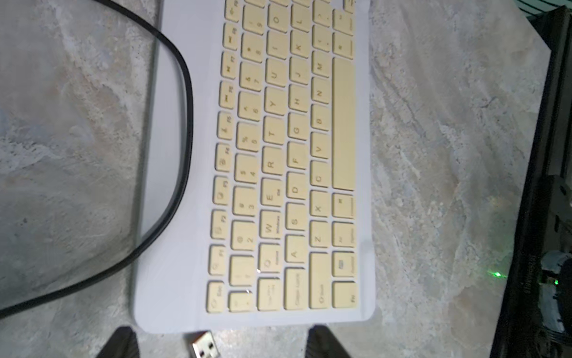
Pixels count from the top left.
Question: Distance of the spot at x=296, y=278 from the lens? I need it in inches.
Answer: Around 7.5 inches

Question: Distance of the spot at x=464, y=303 from the lens? I need it in inches.
Answer: Around 11.1 inches

Question: Distance of the spot at x=6, y=329 from the lens? I need it in inches.
Answer: Around 4.5 inches

Question: Distance of the spot at x=546, y=235 from the lens? I need it in inches.
Answer: Around 13.1 inches

Question: Distance of the spot at x=445, y=324 from the lens? I need it in inches.
Answer: Around 10.5 inches

Question: Distance of the spot at x=291, y=197 from the lens? I need it in inches.
Answer: Around 7.7 inches

Question: Compute the norm of the vector from the spot at x=10, y=105 to the spot at x=6, y=329. I need it in inches.
Answer: Around 3.5 inches

